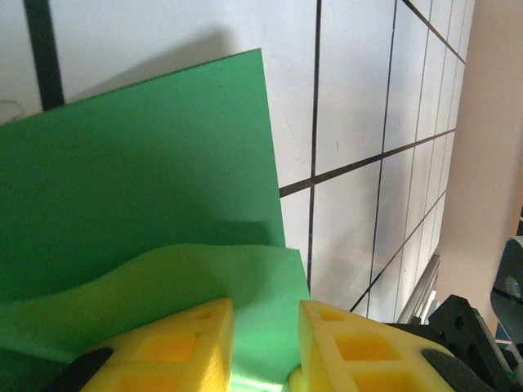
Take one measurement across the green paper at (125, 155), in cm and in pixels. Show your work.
True size ~ 3.5 cm
Opposite edges: (113, 92), (145, 251)
Size in pixels = sqrt((145 - 113)**2 + (251 - 92)**2) = 162 px
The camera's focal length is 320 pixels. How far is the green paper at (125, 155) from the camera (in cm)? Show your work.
Depth = focal length * true size / size in pixels = 320 * 3.5 / 162 = 6.9 cm
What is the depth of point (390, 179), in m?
0.25
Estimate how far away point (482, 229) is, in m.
0.58
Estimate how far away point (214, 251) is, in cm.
8.5
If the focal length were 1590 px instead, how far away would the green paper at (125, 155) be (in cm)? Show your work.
Depth = focal length * true size / size in pixels = 1590 * 3.5 / 162 = 34.4 cm
